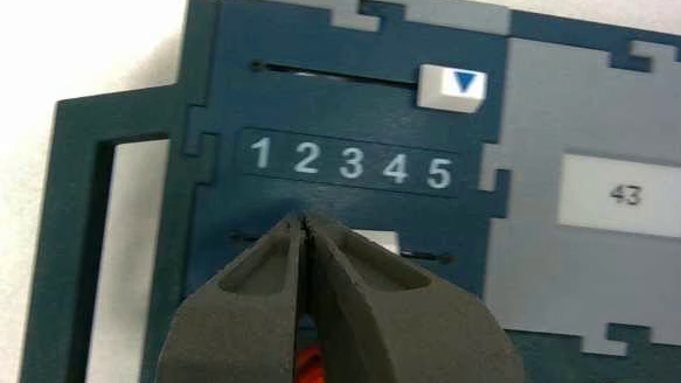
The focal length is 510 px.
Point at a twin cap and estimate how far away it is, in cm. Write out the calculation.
Pixel: (451, 86)
Edge pixels: (418, 85), (485, 94)
Span in the image = √((485 − 418)² + (94 − 85)²) = 68 px
Actual span ≈ 2.0 cm
Depth = focal length × actual span / span in the image = 510 × 2.0 / 68 = 15.0 cm
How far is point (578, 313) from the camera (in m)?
0.172
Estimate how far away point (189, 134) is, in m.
0.162
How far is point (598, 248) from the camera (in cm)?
17.3
